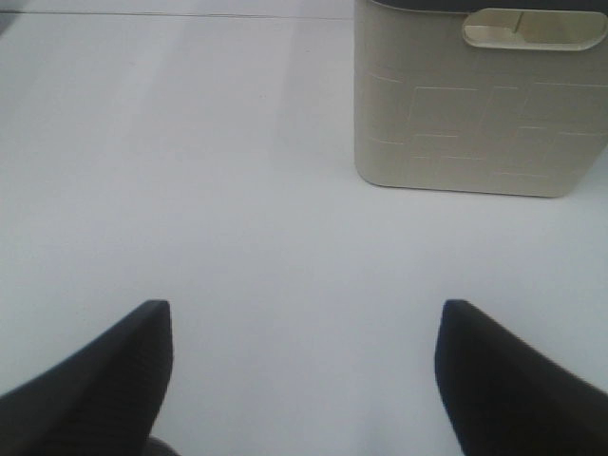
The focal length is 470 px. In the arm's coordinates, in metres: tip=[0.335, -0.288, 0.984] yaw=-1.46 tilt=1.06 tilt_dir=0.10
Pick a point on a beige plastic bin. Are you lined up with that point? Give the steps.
Beige plastic bin: at (475, 114)
Where the gripper would land, going straight down: below the picture
Error right in the picture ~ 0.147 m
Error up in the picture ~ 0.256 m
Picture right, in the arm's axes = (cos(yaw), sin(yaw)) = (cos(-1.46), sin(-1.46)) = (0.111, -0.994)
Picture up, in the arm's axes = (-sin(yaw), cos(yaw)) = (0.994, 0.111)
Move = error right * picture right + error up * picture up = 0.147 * (0.111, -0.994) + 0.256 * (0.994, 0.111) = (0.271, -0.118) m
Goal = tip + move = (0.335, -0.288) + (0.271, -0.118) = (0.606, -0.406) m
Length of the move = sqrt(0.271**2 + (-0.118)**2) = 0.296 m
Lined up (within 0.02 m)? 0.296 >= 0.02, so no
